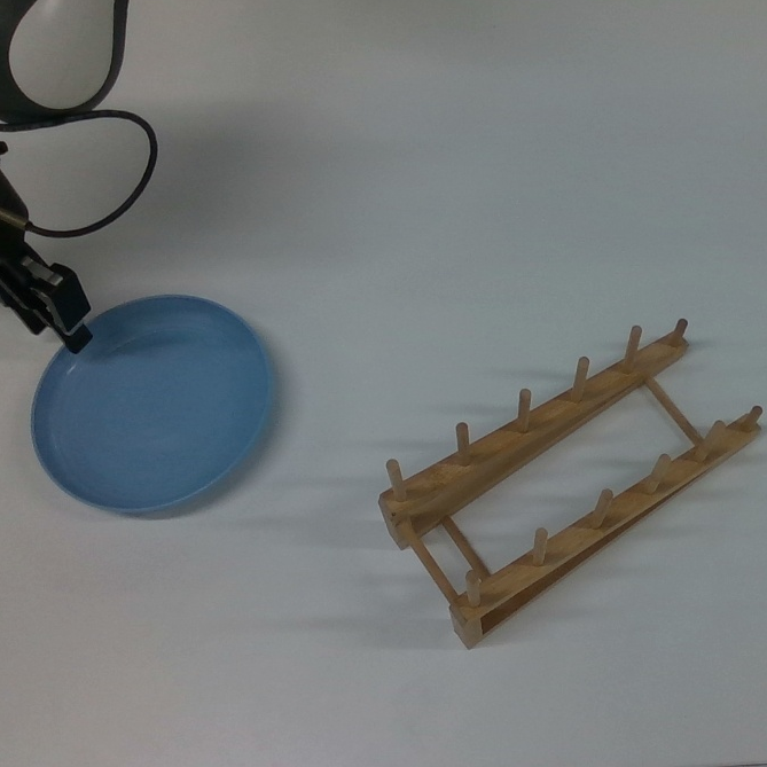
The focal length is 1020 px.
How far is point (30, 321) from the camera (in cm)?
87.1
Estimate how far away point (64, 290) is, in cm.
78.2
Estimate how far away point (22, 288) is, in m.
0.796
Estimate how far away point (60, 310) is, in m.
0.789
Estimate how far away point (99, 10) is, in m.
0.630
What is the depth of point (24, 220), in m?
0.769
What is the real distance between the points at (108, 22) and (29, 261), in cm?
22.9
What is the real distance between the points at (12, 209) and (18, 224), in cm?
1.3
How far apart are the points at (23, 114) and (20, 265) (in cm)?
17.4
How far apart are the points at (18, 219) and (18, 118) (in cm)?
14.4
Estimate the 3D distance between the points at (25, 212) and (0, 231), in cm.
3.1
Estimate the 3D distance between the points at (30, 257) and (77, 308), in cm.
5.8
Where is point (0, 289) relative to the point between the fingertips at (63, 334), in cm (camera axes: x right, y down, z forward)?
-2.8, -3.5, -5.0
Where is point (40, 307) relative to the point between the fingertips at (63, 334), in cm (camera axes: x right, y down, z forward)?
1.2, -2.0, -6.7
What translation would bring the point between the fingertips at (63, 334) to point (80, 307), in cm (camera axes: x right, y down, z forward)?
4.0, -2.0, -5.7
